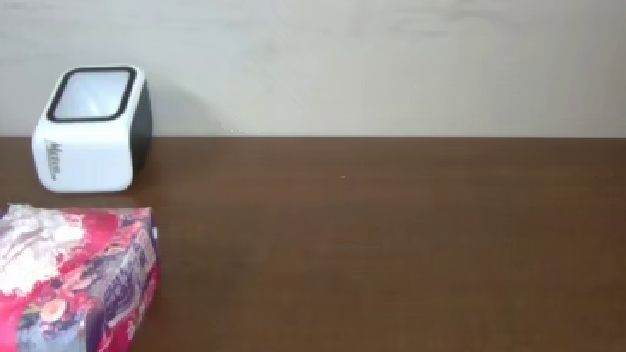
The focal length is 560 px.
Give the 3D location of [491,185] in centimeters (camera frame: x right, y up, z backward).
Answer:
(16.9, -0.9, -52.0)

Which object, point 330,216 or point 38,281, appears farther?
point 330,216

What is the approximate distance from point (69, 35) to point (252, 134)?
22.2cm

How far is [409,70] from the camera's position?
59.8 cm

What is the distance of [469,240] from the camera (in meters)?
0.438

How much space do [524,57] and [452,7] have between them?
0.094m

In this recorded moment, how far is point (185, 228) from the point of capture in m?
0.467

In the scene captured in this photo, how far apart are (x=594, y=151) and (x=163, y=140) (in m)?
0.469

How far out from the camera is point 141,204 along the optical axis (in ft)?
1.658

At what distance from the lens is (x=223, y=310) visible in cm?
37.3

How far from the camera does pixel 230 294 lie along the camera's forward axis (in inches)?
15.27

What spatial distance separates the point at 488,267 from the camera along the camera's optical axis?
15.96 inches

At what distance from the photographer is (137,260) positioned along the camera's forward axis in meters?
0.341

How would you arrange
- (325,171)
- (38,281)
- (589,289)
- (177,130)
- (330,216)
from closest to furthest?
1. (38,281)
2. (589,289)
3. (330,216)
4. (325,171)
5. (177,130)

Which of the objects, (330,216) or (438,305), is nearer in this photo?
(438,305)

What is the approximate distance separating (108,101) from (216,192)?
137 millimetres

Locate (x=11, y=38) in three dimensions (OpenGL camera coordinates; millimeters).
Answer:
(-328, 150, -611)

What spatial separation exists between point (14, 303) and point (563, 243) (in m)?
0.381

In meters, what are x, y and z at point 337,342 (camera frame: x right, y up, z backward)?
(0.016, -0.104, -0.343)

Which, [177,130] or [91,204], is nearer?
[91,204]

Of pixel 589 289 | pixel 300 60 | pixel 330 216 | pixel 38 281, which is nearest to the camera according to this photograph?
pixel 38 281

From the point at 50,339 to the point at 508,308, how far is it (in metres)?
0.278

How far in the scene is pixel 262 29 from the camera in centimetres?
58.9
